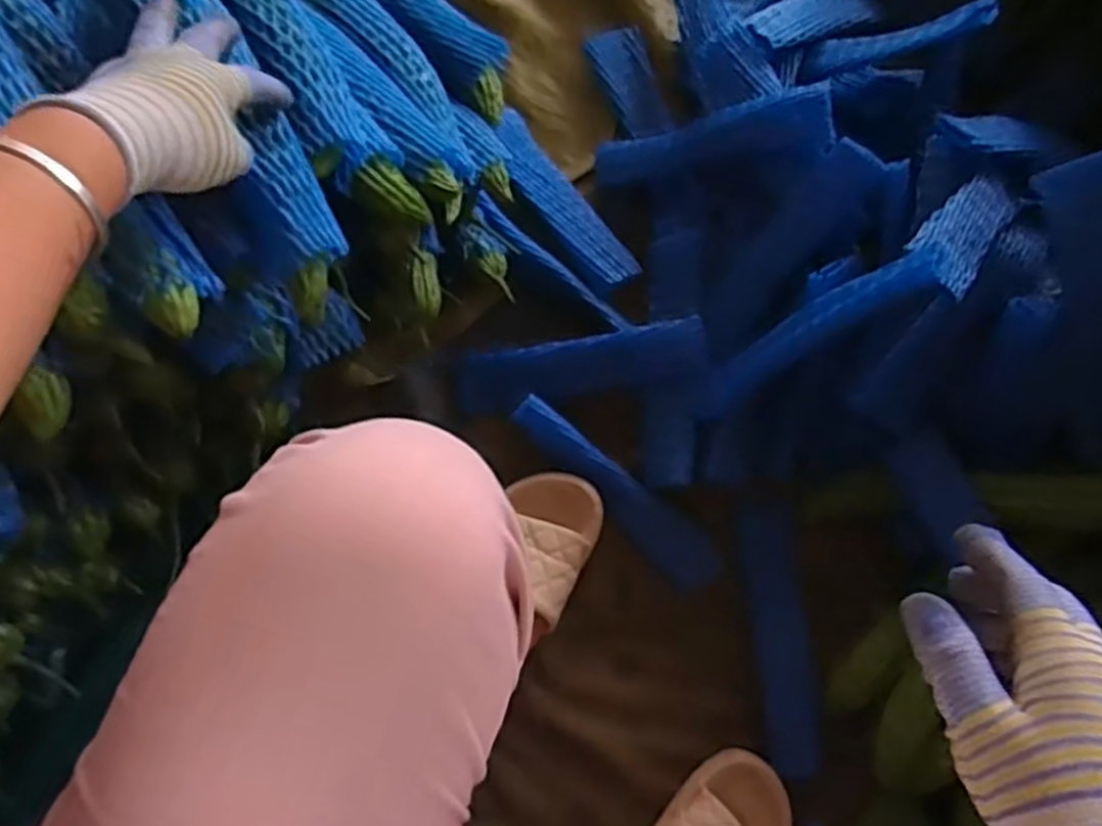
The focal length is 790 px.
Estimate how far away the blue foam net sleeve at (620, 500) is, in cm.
72.9
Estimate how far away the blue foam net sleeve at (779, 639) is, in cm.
70.6
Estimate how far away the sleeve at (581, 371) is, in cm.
72.8
